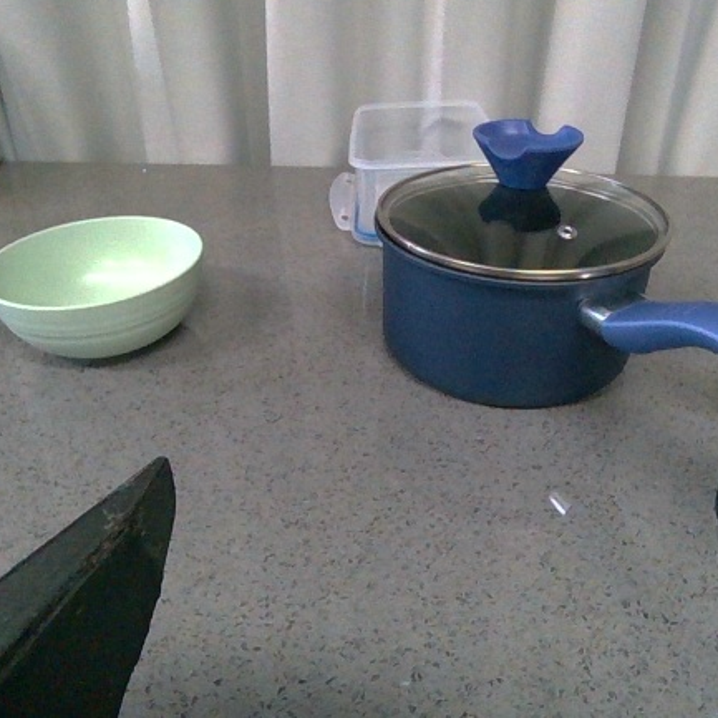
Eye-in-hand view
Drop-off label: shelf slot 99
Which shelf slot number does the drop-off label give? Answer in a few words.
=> Shelf slot 99.
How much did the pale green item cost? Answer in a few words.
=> Can't tell from the photo.
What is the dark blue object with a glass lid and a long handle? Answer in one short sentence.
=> It is a saucepan.
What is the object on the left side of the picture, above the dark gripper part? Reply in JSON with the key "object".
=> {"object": "bowl"}
Which side would I find the lidded navy saucepan at x=518, y=312 on relative to my fingers, left or right?
=> right
